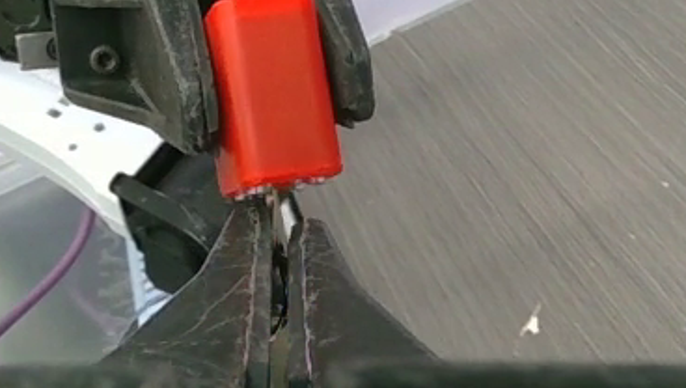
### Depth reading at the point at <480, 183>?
558 mm

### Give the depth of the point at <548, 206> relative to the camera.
526 mm

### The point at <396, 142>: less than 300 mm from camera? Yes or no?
no

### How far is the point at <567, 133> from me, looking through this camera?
563 mm

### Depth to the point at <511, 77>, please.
621 mm

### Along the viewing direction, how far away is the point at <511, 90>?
610 mm

